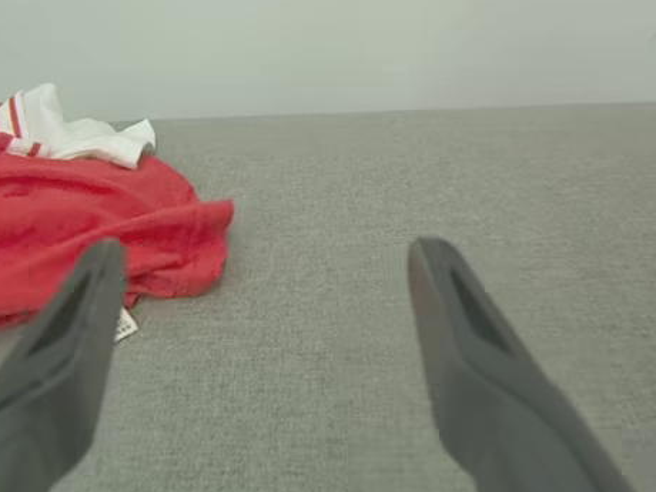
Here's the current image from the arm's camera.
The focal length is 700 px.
(1) Is point (261, 150) further back in the scene than point (123, 404)? Yes or no?
Solution: yes
(2) farther from camera: point (511, 238) than point (9, 123)? Yes or no?
Solution: no
(3) Point (325, 30) is how far from point (123, 404)?
Solution: 0.445 metres
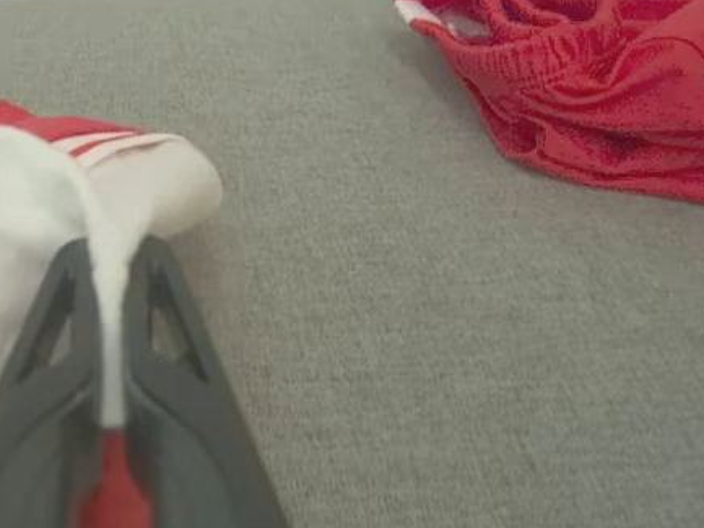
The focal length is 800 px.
(4) farther from camera: point (560, 10) than point (278, 241)? Yes or no?
Solution: yes
(5) Point (560, 10) is how far from point (267, 106)?
Solution: 0.114 metres
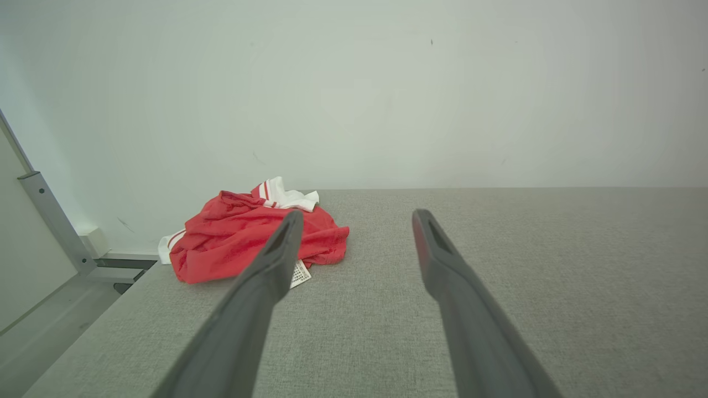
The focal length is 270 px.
(6) farther from camera: point (407, 257) than point (445, 173)? Yes or no?
Solution: no
(7) Point (145, 321) is how far from point (277, 167)?
Solution: 0.451 metres
